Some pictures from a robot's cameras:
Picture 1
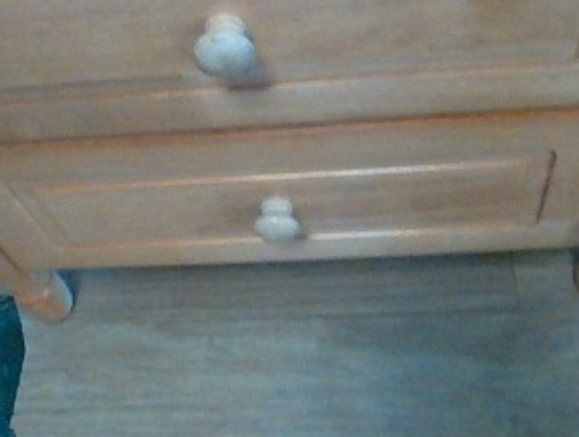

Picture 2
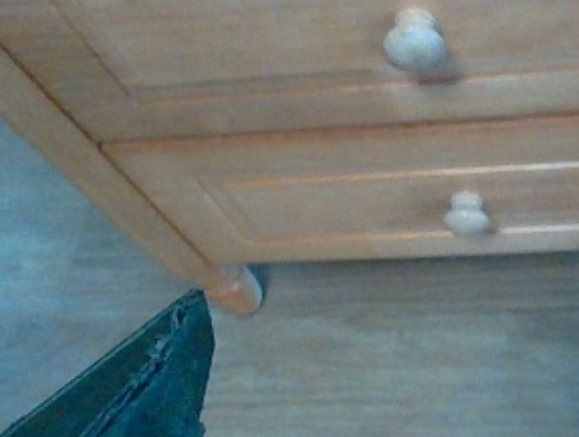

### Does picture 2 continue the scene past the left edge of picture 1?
yes

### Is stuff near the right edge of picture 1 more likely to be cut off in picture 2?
yes

